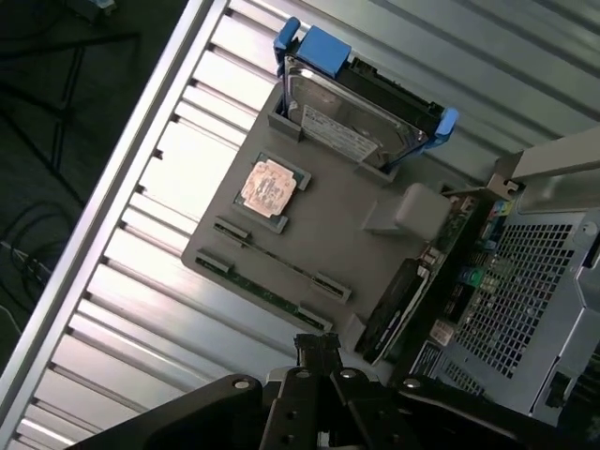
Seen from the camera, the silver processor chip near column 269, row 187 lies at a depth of 0.350 meters.
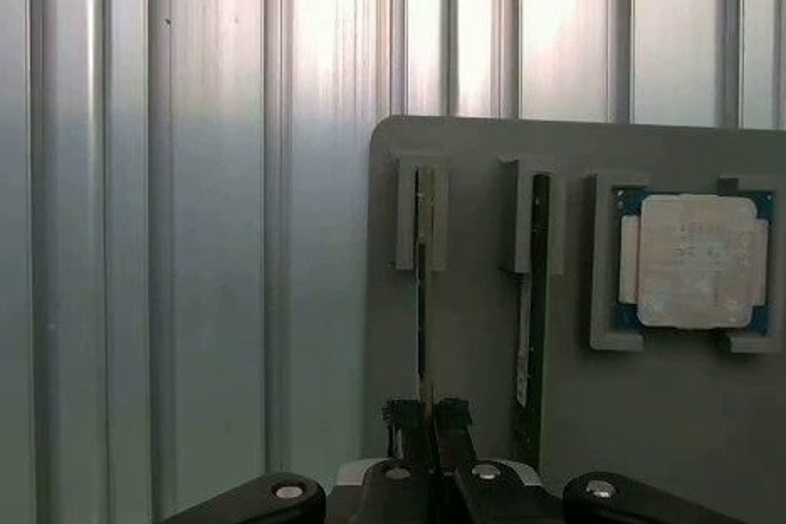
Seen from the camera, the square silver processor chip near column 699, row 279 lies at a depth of 0.213 meters.
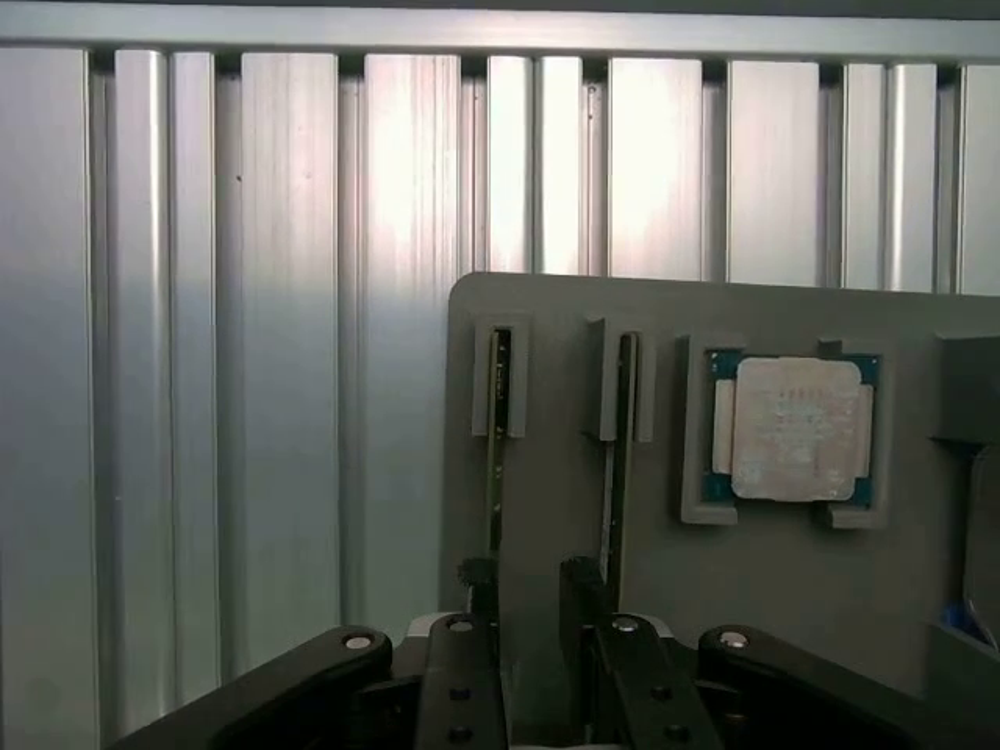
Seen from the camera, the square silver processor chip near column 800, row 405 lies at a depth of 0.184 meters.
